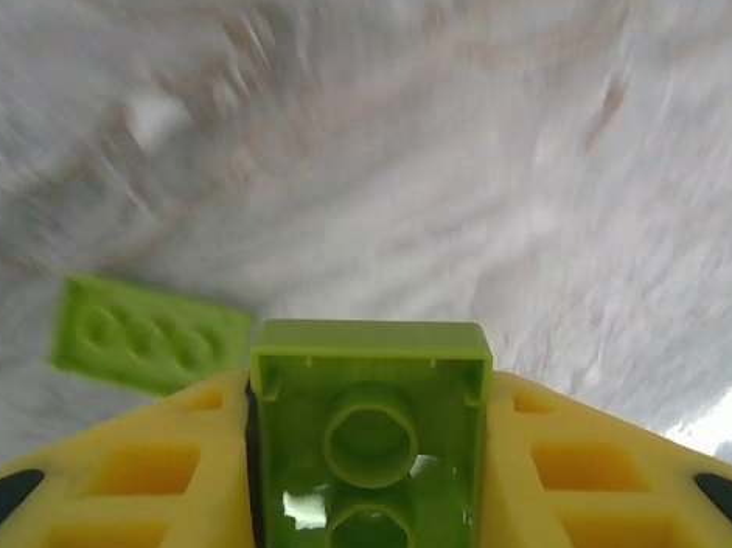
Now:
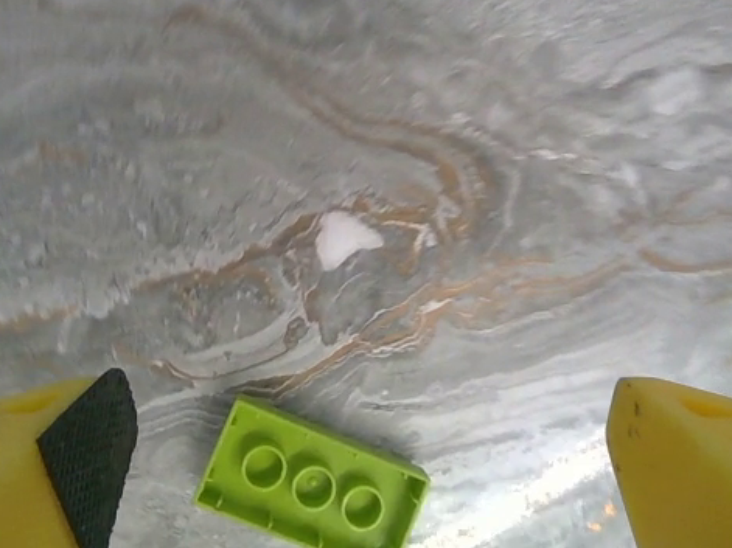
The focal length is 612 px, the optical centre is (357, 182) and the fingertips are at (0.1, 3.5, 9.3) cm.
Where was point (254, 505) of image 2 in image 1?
[108, 366]
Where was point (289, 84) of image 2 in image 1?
out of view
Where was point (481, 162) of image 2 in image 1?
[264, 6]
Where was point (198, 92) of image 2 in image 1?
[11, 22]
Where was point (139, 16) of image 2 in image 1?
out of view
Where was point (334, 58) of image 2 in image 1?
out of view
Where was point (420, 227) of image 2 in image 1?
[216, 81]
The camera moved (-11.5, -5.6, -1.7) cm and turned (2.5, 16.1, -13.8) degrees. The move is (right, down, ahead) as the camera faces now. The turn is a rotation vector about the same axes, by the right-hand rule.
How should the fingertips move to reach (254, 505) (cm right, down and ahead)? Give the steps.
Same point in image 1: (108, 366)
Lens distortion: small
Without the rotation = (108, 366) rotated by (-2.5, -16.1, 13.8) degrees = (-181, 332)
Disparity in x = -181 - 254 = -435 px
Pixels from centre = -181 - 357 = -538 px
Depth = (focal length * move right - pixels from centre * move ahead) / disparity = (612 * (-11.5) - (-538) * (-1.7)) / (-435) = (-7038 - 914.6) / (-435) = -7952.6 / (-435) = 18.3 cm
Right of the camera = (x - centre x) * depth / focal length = (254 - 357) * 18.3 / 612 = -3.1 cm
Down from the camera = (y - centre y) * depth / focal length = (505 - 182) * 18.3 / 612 = 9.7 cm
Offset = (right, down, depth) - fingertips = (-3.1, 9.7, 18.3) - (0.1, 3.5, 9.3) = (-3.2, 6.2, 9.0) cm
Would the fingertips close on that exact spot? no
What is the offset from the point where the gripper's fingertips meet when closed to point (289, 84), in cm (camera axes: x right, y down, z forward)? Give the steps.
Same point in image 1: out of view, so can't triangulate
Depth ~ 20.5 cm
Right of the camera = (x - centre x) * depth / focal length = (289 - 357) * 20.5 / 612 = -2.3 cm
Down from the camera = (y - centre y) * depth / focal length = (84 - 182) * 20.5 / 612 = -3.3 cm
Offset = (right, down, depth) - fingertips = (-2.3, -3.3, 20.5) - (0.1, 3.5, 9.3) = (-2.4, -6.8, 11.2) cm
Would the fingertips close on that exact spot? no
